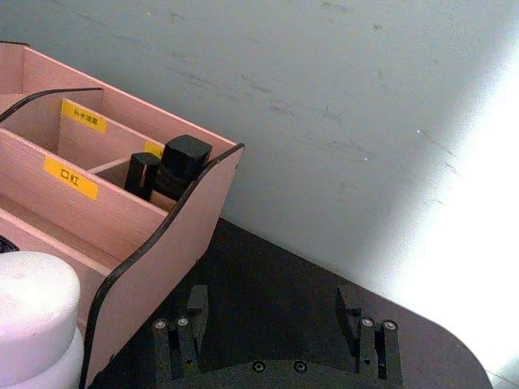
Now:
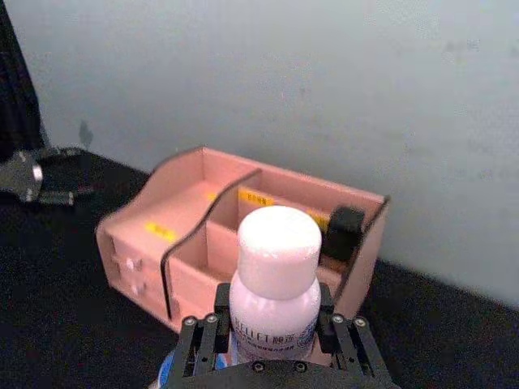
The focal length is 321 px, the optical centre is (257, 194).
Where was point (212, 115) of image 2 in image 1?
[53, 16]
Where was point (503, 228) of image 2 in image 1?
[340, 199]
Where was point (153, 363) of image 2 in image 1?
out of view
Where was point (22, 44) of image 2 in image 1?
out of view
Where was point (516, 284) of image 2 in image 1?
[340, 253]
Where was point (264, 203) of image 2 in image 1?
[95, 124]
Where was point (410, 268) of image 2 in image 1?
[255, 233]
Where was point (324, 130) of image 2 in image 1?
[191, 68]
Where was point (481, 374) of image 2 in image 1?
[297, 329]
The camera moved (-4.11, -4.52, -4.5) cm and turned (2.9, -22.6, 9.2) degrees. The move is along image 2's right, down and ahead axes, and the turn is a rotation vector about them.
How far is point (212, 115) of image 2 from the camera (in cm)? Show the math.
Same point in image 1: (53, 16)
Lens distortion: small
With the camera's turn undone = (53, 16) rotated by (-2.9, 22.6, -9.2) degrees = (184, 81)
Parallax in y = 81 - 115 = -34 px
Pixels from centre = 81 - 194 = -113 px
Depth = (focal length × move down - pixels from centre × move ahead) / parallax = (321 × (-4.52) - (-113) × (-4.5)) / (-34) = (-1450.92 - 508.5) / (-34) = -1959.42 / (-34) = 57.6 cm
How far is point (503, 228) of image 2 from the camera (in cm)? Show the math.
Same point in image 1: (340, 199)
Lens distortion: small
With the camera's turn undone = (340, 199) rotated by (-2.9, 22.6, -9.2) degrees = (500, 190)
Parallax in y = 190 - 228 = -38 px
Pixels from centre = 190 - 194 = -4 px
Depth = (focal length × move down - pixels from centre × move ahead) / parallax = (321 × (-4.52) - (-4) × (-4.5)) / (-38) = (-1450.92 - 18) / (-38) = -1468.92 / (-38) = 38.7 cm
